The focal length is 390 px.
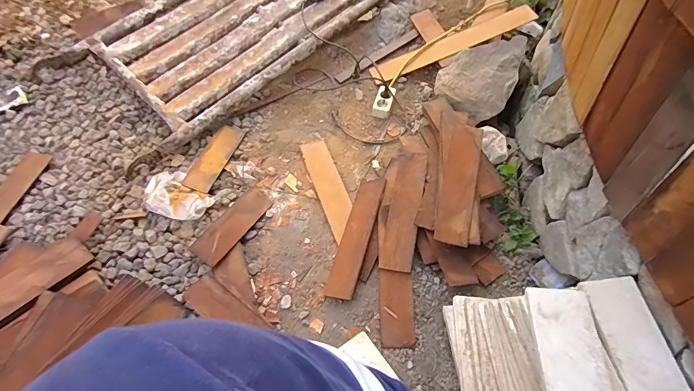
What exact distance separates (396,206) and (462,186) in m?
0.175

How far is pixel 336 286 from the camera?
930 mm

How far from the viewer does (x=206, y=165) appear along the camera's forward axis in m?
1.100

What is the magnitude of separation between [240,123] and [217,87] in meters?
0.128

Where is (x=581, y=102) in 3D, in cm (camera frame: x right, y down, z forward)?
(50.6, -20.0, 82.9)

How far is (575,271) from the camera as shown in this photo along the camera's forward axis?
844 mm

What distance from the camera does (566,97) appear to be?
3.021 feet

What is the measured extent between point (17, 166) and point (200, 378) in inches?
50.42

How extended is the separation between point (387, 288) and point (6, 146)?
1182mm

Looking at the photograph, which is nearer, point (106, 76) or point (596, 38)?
point (596, 38)

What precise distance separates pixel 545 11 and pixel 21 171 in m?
1.852

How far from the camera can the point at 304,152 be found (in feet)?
3.846

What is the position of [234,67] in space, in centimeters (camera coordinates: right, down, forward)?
(-35.8, -41.0, 123.1)

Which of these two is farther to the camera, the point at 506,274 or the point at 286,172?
the point at 286,172

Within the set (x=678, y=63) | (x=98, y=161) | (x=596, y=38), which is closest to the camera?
(x=678, y=63)

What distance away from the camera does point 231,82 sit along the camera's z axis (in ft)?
3.956

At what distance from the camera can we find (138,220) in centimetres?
101.1

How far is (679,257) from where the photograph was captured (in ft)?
1.909

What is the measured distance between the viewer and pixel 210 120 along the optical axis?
1.148m

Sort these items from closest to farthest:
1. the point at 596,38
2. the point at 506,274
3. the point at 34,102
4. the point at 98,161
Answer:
the point at 596,38
the point at 506,274
the point at 98,161
the point at 34,102

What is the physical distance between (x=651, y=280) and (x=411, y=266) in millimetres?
453

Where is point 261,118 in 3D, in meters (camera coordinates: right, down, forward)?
(-0.273, -0.248, 1.234)

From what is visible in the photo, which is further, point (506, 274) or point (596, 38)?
point (506, 274)
